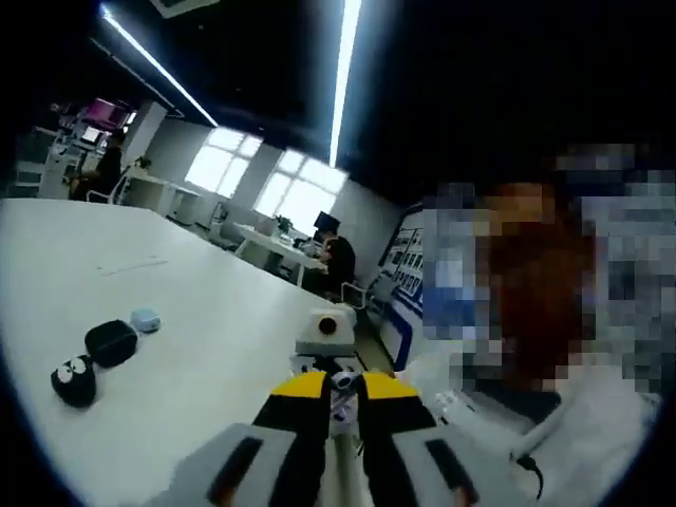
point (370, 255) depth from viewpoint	4.8 meters
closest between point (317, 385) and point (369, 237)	point (317, 385)
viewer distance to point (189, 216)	3.8 meters
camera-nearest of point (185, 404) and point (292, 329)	point (185, 404)
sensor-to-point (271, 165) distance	4.3 meters
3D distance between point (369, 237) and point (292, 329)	4.4 meters
